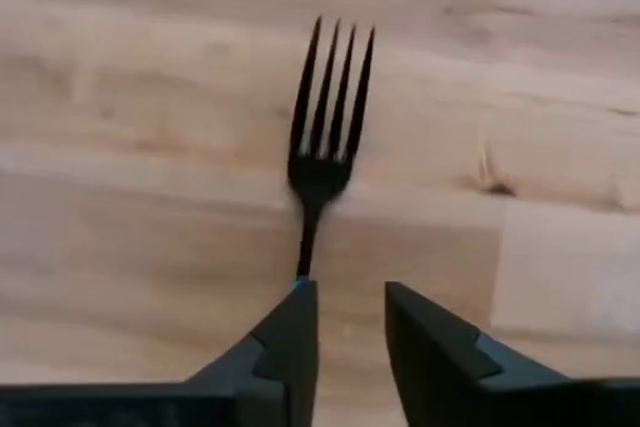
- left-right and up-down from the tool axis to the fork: left by 0.01 m; up by 0.03 m
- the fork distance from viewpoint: 0.14 m
